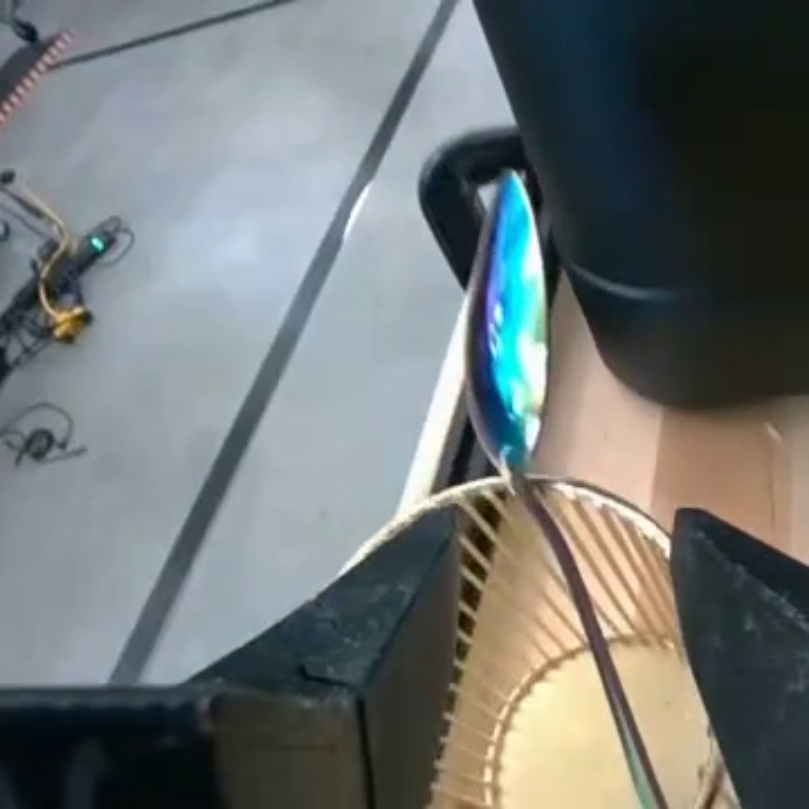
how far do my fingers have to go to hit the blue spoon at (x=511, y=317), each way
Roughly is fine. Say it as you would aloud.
One centimetre to the left, three centimetres up, four centimetres forward.
